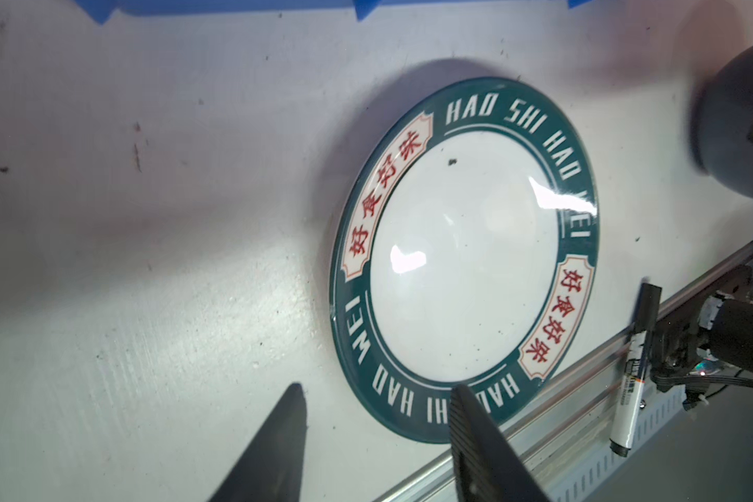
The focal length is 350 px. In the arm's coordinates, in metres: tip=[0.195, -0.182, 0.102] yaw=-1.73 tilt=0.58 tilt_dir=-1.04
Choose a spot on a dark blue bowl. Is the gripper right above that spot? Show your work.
Dark blue bowl: at (736, 122)
Where the gripper would land: (290, 296)
Offset right in the picture ≈ 0.367 m
Offset up in the picture ≈ 0.095 m
Picture right, in the arm's axes = (cos(yaw), sin(yaw)) = (cos(-1.73), sin(-1.73)) = (-0.159, -0.987)
Picture up, in the arm's axes = (-sin(yaw), cos(yaw)) = (0.987, -0.159)
Move = offset right × picture right + offset up × picture up = 0.367 × (-0.159, -0.987) + 0.095 × (0.987, -0.159) = (0.035, -0.377) m
New position = tip + move = (0.195, -0.182) + (0.035, -0.377) = (0.230, -0.559) m
Length of the move = √(0.035² + (-0.377)²) = 0.379 m
Lined up (within 0.02 m)? 0.379 ≥ 0.02, so no
